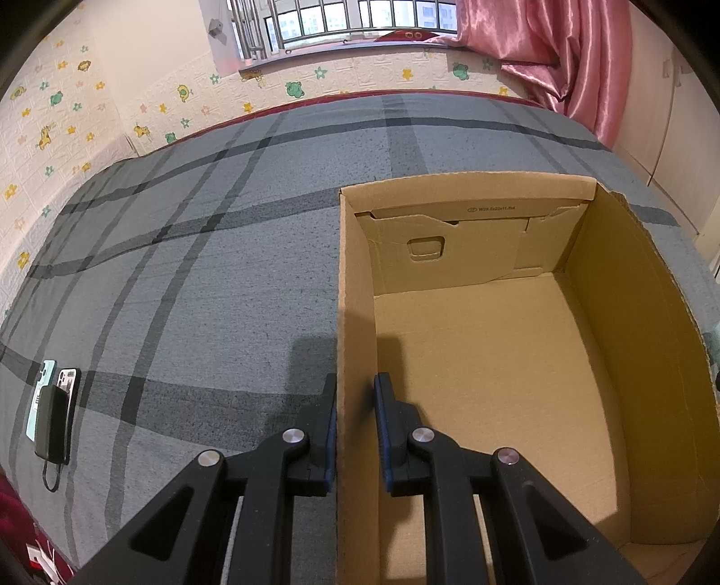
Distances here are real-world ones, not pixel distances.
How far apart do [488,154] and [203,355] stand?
53.4 cm

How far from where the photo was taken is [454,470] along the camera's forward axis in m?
0.062

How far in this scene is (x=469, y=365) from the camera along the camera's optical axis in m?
0.204

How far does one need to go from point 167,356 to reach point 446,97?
2.860 ft

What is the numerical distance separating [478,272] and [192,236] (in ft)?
1.295

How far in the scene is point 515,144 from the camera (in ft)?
1.387

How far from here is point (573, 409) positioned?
6.41 inches

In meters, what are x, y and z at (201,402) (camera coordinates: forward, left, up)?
(0.212, 0.139, -0.083)

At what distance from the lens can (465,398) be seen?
7.46 inches

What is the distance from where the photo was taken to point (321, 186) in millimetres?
383

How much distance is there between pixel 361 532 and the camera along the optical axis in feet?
0.292

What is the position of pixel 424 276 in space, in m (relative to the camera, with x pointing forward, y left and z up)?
(0.233, -0.060, 0.030)

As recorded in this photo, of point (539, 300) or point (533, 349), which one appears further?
point (539, 300)

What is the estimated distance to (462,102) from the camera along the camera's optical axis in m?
0.561

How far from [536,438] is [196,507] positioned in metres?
0.215

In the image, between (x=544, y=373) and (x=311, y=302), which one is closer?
(x=544, y=373)
